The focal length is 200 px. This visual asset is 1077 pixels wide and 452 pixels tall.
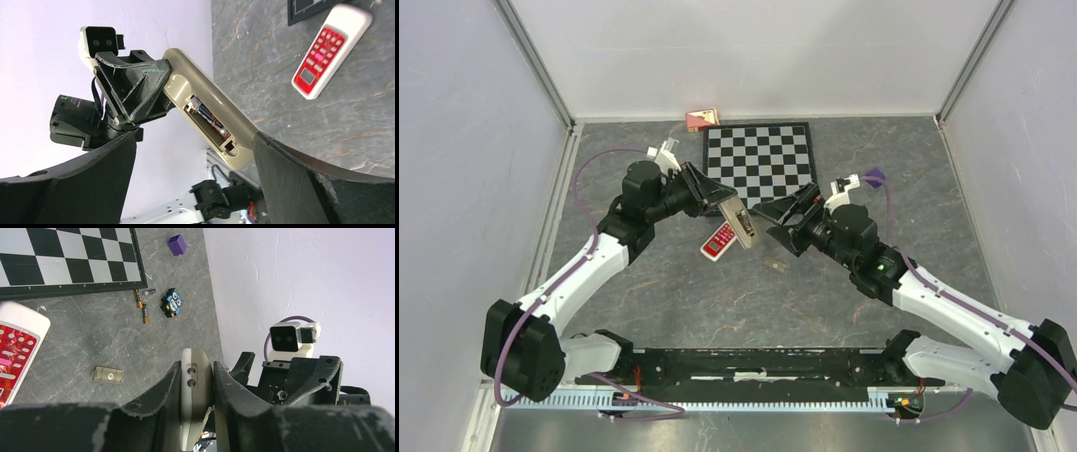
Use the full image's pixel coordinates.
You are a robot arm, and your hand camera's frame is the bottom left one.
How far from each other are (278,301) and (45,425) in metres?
0.766

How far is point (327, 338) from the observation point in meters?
0.681

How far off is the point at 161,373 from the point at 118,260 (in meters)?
0.260

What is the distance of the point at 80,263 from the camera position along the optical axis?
0.970 feet

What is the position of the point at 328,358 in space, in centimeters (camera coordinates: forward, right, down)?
(23.7, 15.1, 2.1)

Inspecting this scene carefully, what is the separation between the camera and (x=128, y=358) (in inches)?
15.45

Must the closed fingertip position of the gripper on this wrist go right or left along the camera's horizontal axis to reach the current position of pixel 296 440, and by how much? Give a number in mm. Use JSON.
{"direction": "right", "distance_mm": 17}

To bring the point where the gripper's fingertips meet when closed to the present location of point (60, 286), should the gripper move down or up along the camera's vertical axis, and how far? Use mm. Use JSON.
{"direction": "up", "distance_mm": 92}

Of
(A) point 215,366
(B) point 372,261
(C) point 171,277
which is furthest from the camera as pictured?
(B) point 372,261

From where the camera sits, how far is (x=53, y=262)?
264 mm

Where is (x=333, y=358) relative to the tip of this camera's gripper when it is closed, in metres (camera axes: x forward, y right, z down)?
(0.084, 0.157, 0.002)

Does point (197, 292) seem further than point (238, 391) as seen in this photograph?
Yes

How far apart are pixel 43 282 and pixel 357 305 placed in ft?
2.562

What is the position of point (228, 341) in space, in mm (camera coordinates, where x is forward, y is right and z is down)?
(826, 113, 2)

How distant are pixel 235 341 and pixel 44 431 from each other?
0.814m

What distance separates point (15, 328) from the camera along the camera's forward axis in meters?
0.229

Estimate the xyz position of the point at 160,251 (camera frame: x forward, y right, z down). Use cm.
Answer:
(50.1, -9.9, -22.3)

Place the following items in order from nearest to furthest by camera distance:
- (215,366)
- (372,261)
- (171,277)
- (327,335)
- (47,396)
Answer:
(215,366) < (47,396) < (171,277) < (372,261) < (327,335)

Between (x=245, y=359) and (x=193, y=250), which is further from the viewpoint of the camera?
(x=193, y=250)

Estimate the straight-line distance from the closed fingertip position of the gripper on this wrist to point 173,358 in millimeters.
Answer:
382

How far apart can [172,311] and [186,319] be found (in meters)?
0.092

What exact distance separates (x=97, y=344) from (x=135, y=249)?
202 mm

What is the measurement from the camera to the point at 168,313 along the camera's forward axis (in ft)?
1.631

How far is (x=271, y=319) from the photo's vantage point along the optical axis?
0.746 metres

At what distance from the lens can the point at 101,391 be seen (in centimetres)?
33.9

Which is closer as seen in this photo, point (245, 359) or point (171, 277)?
point (245, 359)

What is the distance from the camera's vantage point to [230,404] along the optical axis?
7.4 centimetres
